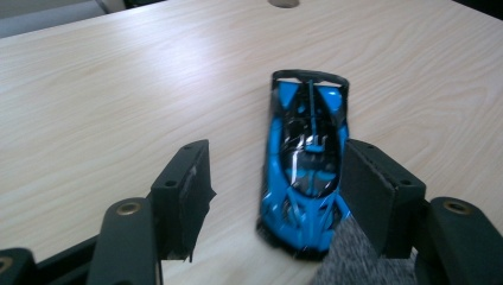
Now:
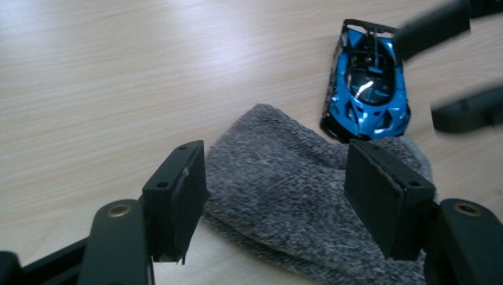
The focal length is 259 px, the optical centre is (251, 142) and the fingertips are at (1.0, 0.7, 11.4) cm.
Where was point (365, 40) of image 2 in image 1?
[300, 97]
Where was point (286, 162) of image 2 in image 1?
out of view
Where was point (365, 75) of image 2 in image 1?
[303, 155]
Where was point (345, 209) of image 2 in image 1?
out of view
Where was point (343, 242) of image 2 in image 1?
out of view
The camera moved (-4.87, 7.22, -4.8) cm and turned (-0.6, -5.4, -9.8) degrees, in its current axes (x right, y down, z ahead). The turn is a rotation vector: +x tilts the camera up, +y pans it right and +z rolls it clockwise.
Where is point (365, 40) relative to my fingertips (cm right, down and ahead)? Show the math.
In image 1: (300, 97)
Lens distortion: small
Corrected for the turn = (300, 97) rotated by (0.6, 5.4, 9.8) degrees = (333, 104)
Parallax in y = 104 − 40 = 64 px
Pixels from centre = 104 − 142 = -38 px
Depth = (focal length × move down − pixels from centre × move ahead) / parallax = (259 × 7.22 − (-38) × (-4.8)) / 64 = (1869.98 − 182.4) / 64 = 1687.58 / 64 = 26.4 cm
Right of the camera ≈ 11.8 cm
Down from the camera ≈ -10.5 cm
From the fingertips = (right, down, depth) − fingertips = (11.8, -10.5, 26.4) − (1.0, 0.7, 11.4) = (10.8, -11.2, 15.0) cm
Between the fingers? no
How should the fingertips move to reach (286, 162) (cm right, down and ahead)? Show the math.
In image 1: out of view, so can't triangulate
Depth by eye ≈ 18.2 cm
Right of the camera = (x − centre x) × depth / focal length = (286 − 251) × 18.2 / 259 = 2.5 cm
Down from the camera = (y − centre y) × depth / focal length = (162 − 142) × 18.2 / 259 = 1.4 cm
From the fingertips = (right, down, depth) − fingertips = (2.5, 1.4, 18.2) − (1.0, 0.7, 11.4) = (1.5, 0.7, 6.8) cm
Between the fingers? no
